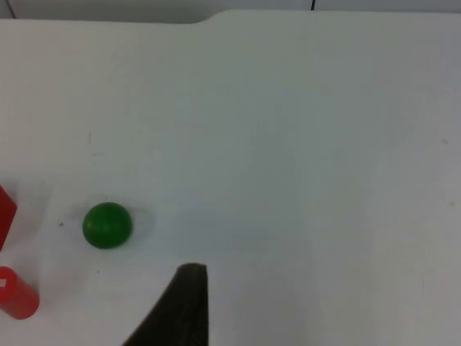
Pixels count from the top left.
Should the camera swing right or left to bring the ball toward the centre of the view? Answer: left
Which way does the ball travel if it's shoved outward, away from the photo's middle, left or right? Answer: left
